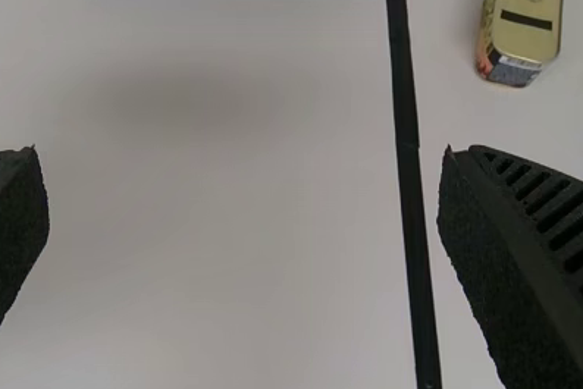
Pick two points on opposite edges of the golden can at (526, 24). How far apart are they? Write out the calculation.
Physical span: about 6.1 cm
Opposite edges: (482, 19), (559, 29)
Apparent span = sqrt((559 - 482)^2 + (29 - 19)^2) = 78 px
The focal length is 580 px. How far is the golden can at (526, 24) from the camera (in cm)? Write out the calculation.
Depth = focal length * physical span / apparent span = 580 * 6.1 / 78 = 45.4 cm
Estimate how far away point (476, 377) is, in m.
0.40
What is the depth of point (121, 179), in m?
0.46
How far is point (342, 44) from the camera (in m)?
0.51
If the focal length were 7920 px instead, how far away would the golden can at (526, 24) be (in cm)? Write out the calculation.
Depth = focal length * physical span / apparent span = 7920 * 6.1 / 78 = 619.4 cm
